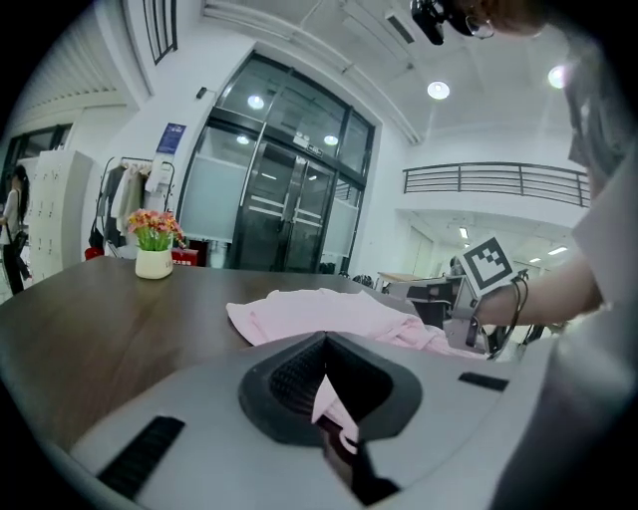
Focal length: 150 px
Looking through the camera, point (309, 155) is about 100.5 in away.
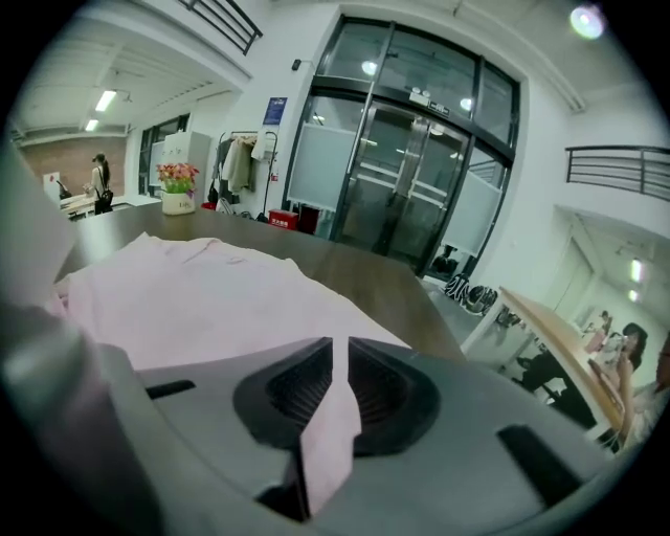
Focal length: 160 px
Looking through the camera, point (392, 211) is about 88.8 in away.
